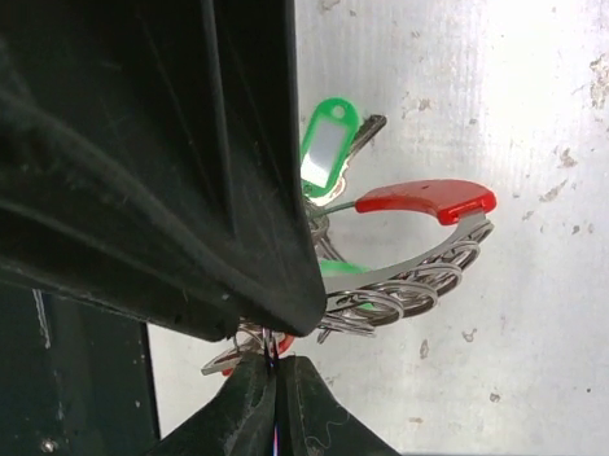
Q1. Does reaching the green key tag at (333, 125) mean moving the hand left or right?
A1. right

Q2. Distance of the green key tag at (333, 125) from the lens? Measure in centimetres.
A2. about 26.2 cm

